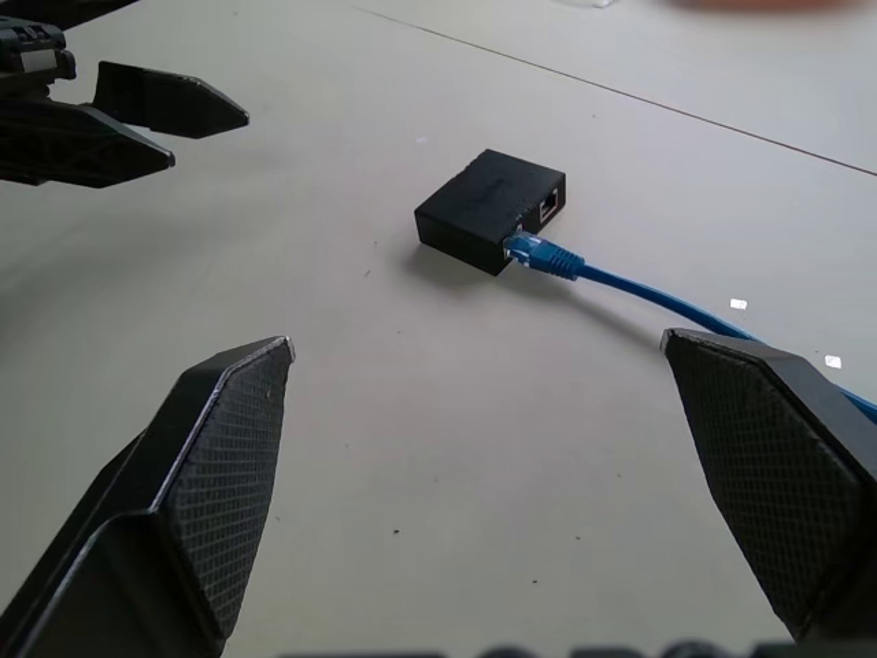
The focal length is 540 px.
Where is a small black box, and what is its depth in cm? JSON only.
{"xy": [503, 195], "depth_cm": 24.6}
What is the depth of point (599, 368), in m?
0.20
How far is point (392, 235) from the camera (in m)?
0.27
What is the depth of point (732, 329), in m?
0.19
